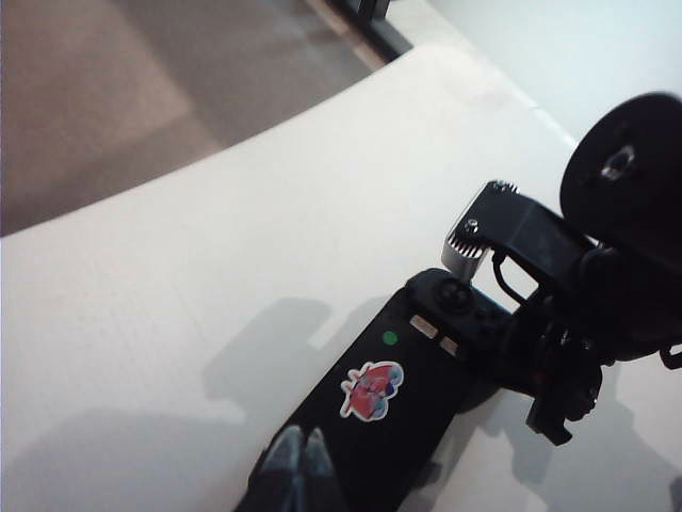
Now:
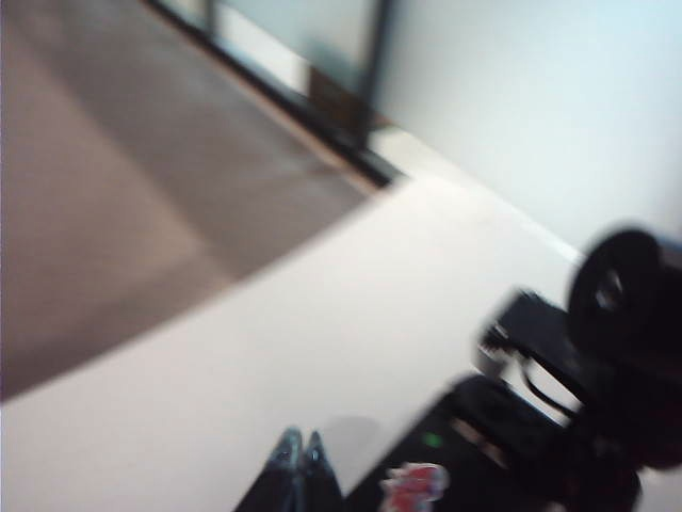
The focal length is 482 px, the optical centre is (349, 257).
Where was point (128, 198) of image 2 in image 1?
[112, 46]
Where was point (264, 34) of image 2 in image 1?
out of view
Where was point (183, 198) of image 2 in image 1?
[172, 52]
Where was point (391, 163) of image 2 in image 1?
[402, 37]
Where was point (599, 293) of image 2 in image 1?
moved
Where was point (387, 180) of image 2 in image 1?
[397, 55]
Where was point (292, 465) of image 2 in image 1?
on the gripper
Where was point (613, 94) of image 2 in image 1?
out of view
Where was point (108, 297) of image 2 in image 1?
[91, 152]
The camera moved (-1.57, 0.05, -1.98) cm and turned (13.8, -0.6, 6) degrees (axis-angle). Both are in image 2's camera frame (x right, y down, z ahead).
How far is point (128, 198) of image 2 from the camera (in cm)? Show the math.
Same point in image 1: (112, 46)
Lens distortion: small
With the camera's turn undone = (112, 46) rotated by (-13.8, 0.6, -6) degrees = (120, 197)
Parallax in x = 120 − 128 = -8 px, too small to triangulate
Estimated depth ≈ 161.9 cm
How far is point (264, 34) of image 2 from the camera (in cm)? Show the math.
Same point in image 1: out of view, so can't triangulate
Estimated depth ≈ 216.9 cm
